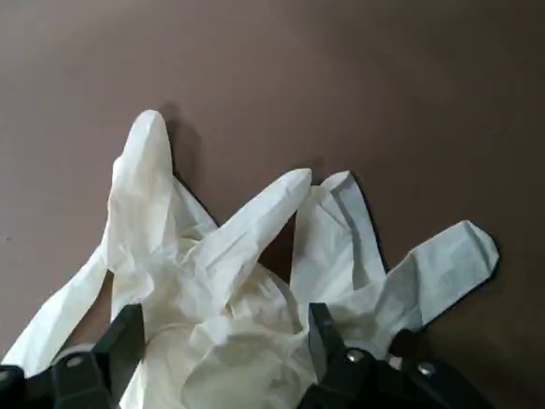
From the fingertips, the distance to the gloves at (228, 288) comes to 18 mm.
